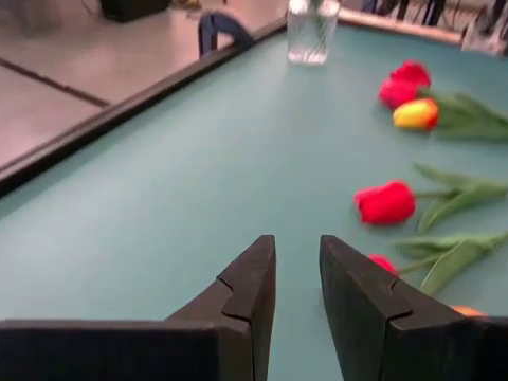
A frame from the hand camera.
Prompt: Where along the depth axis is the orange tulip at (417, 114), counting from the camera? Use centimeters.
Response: 36.3

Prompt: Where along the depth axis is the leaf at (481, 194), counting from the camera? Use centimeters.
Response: 29.5

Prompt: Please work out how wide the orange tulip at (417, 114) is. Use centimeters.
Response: 3.2

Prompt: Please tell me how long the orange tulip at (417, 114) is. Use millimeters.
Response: 44

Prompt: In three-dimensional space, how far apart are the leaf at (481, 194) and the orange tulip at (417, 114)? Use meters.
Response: 0.111

